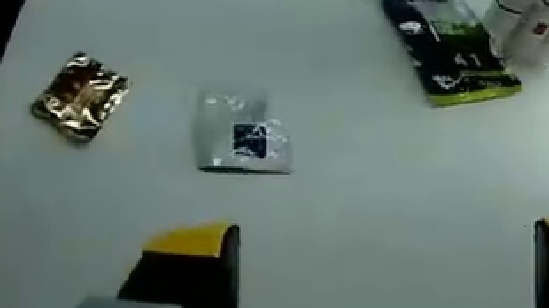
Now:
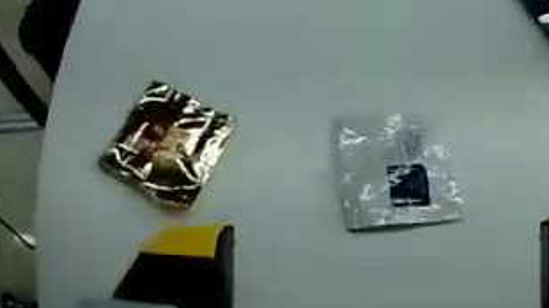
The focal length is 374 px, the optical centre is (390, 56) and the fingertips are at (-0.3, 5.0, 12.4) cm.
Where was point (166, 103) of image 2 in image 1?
[85, 67]
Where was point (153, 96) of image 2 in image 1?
[76, 62]
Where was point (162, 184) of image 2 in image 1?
[73, 124]
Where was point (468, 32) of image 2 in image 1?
[328, 33]
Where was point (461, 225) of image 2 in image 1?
[288, 177]
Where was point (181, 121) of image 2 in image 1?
[94, 81]
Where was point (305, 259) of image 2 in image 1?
[166, 186]
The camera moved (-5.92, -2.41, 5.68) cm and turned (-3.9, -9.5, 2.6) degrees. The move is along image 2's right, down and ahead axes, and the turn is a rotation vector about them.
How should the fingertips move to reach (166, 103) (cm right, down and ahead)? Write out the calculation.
Match in image 1: (85, 67)
Lens distortion: noticeable, but triangulation still works here
With the camera's turn undone = (85, 67) rotated by (3.9, 9.5, -2.6) degrees = (177, 53)
Disparity in y = 53 - 103 = -50 px
Pixels from centre = 53 - 56 = -3 px
Depth = (focal length * move down - pixels from centre * move ahead) / disparity = (374 * (-2.41) - (-3) * 5.68) / (-50) = (-901.34 - (-17.04)) / (-50) = -884.3 / (-50) = 17.7 cm
Right of the camera ≈ -12.3 cm
Down from the camera ≈ 2.6 cm
Offset = (right, down, depth) - fingertips = (-12.3, 2.6, 17.7) - (-0.3, 5.0, 12.4) = (-12.0, -2.4, 5.3) cm
If I closed now, would that point be between the fingertips? no
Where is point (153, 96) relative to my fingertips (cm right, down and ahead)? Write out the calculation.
Match in image 1: (76, 62)
Lens distortion: noticeable, but triangulation still works here
With the camera's turn undone = (76, 62) rotated by (3.9, 9.5, -2.6) degrees = (170, 49)
Disparity in y = 49 - 96 = -47 px
Pixels from centre = 49 - 56 = -7 px
Depth = (focal length * move down - pixels from centre * move ahead) / disparity = (374 * (-2.41) - (-7) * 5.68) / (-47) = (-901.34 - (-39.76)) / (-47) = -861.58 / (-47) = 18.3 cm
Right of the camera ≈ -13.7 cm
Down from the camera ≈ 2.3 cm
Offset = (right, down, depth) - fingertips = (-13.7, 2.3, 18.3) - (-0.3, 5.0, 12.4) = (-13.4, -2.7, 5.9) cm
If I closed now, would that point be between the fingertips? no
